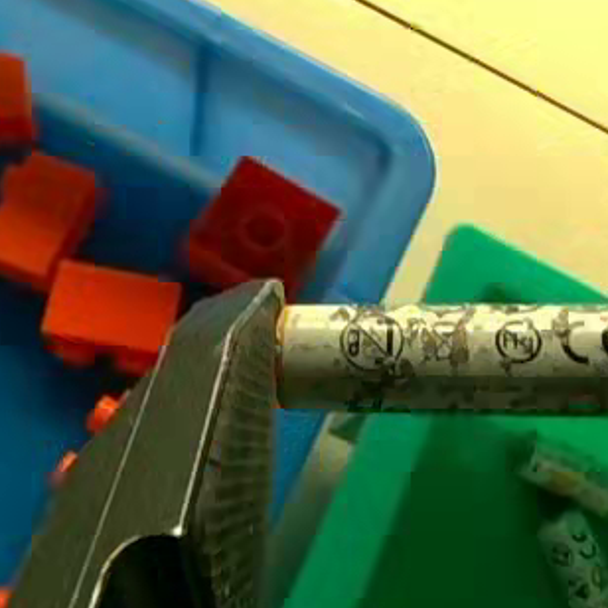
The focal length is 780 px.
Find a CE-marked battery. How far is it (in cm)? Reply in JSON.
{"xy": [470, 358], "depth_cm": 9.4}
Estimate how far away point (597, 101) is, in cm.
29.1
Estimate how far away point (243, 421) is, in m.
0.074
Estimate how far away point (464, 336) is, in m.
0.095
